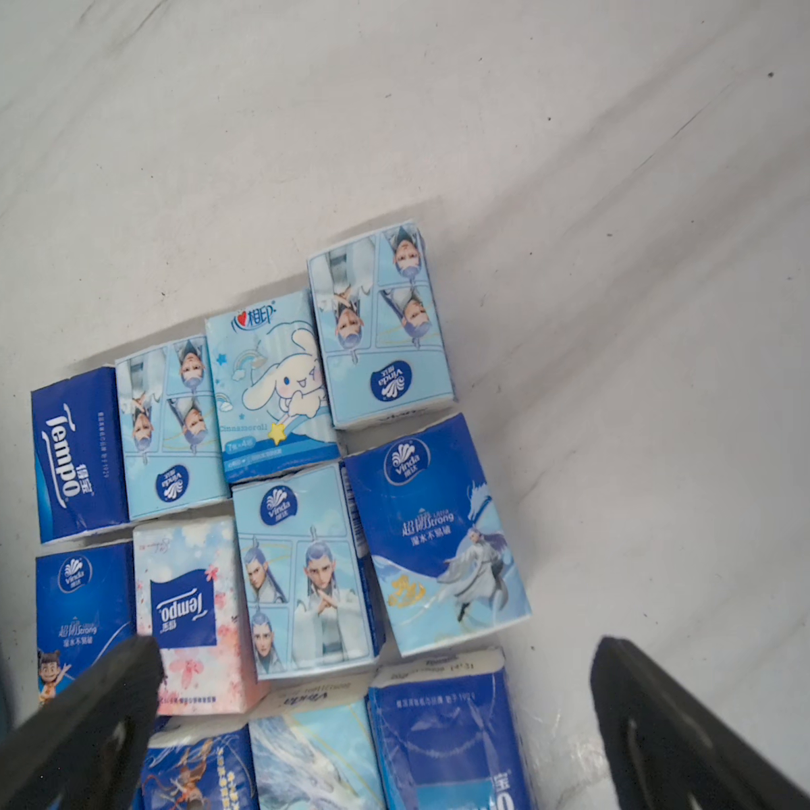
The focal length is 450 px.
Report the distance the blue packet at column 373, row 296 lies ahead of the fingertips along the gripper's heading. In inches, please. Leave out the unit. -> 5.0
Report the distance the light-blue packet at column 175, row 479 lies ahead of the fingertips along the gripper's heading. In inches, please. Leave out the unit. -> 4.1
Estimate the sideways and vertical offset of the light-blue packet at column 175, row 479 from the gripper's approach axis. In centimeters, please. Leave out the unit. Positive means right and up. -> [-9.1, -3.1]
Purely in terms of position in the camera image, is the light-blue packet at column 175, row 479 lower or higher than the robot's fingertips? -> higher
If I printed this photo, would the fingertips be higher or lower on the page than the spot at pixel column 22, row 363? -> lower
